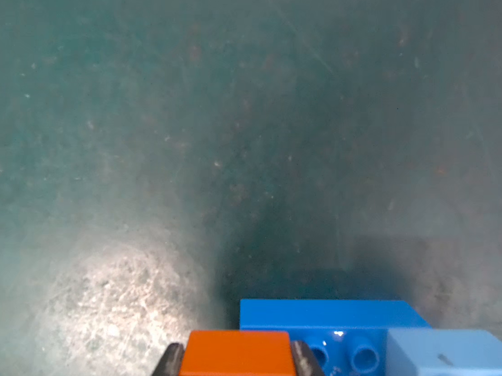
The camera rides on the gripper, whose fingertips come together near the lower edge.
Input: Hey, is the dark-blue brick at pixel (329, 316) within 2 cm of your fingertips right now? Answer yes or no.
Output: No
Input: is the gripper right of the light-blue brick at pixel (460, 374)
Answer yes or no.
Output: No
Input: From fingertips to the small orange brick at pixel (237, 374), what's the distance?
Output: Something like 24 mm.
